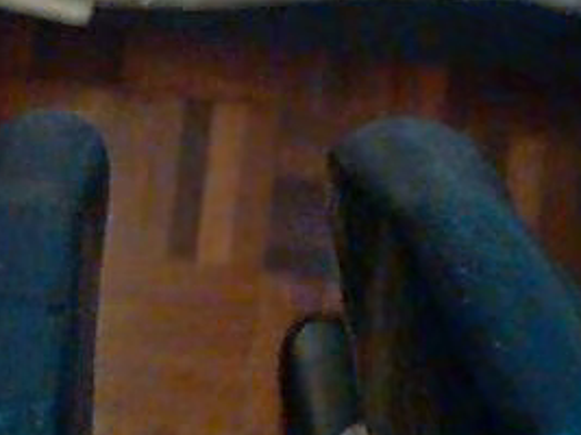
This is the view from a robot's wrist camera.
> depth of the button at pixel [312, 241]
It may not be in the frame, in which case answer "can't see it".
can't see it
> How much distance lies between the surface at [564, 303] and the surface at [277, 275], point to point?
Around 0.617 metres.
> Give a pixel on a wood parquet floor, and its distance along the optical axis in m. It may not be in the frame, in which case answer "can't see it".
[192, 179], 0.688 metres
